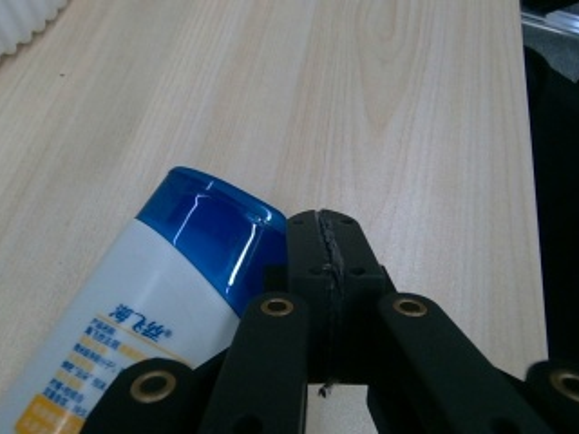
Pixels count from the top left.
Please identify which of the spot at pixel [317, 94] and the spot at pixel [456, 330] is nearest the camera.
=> The spot at pixel [456, 330].
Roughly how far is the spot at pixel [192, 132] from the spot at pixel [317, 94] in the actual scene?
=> 2.2 inches.
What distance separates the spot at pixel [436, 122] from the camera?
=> 6.7 inches.
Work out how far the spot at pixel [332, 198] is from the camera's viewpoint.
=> 5.9 inches.
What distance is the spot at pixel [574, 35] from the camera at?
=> 47.6 inches.
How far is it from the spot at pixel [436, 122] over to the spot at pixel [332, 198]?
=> 2.5 inches.
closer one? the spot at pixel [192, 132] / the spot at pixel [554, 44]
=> The spot at pixel [192, 132].
